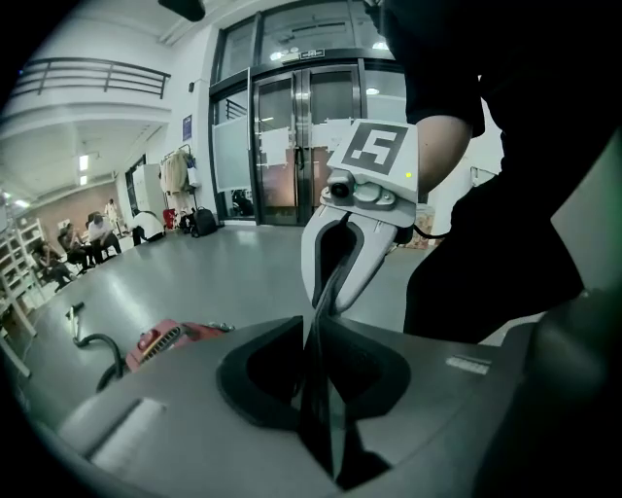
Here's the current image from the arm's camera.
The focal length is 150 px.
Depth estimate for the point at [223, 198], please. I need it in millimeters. Approximately 2754 millimeters.
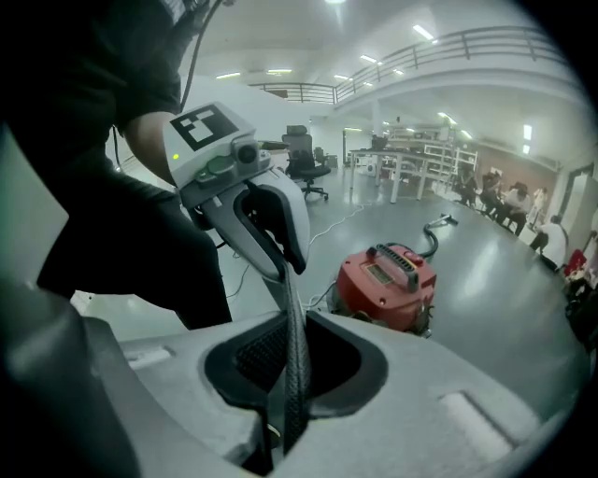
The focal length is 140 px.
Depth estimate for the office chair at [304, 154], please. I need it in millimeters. Approximately 2176 millimeters.
